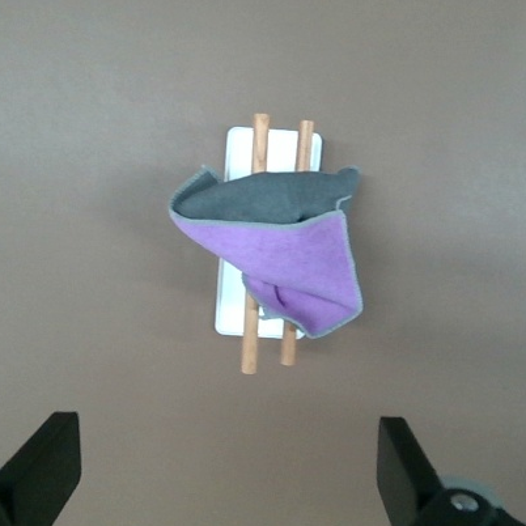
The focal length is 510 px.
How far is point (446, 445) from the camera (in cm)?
63.1
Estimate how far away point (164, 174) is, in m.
0.587
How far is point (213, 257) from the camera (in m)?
0.600
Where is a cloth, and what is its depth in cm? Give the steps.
Location: (276, 225)
Endpoints: (265, 173), (265, 317)
Span in pixels = 317 − 173 = 144 px
Physical span ≈ 12.6 cm
Depth = focal length × physical span / span in pixels = 510 × 12.6 / 144 = 44.6 cm
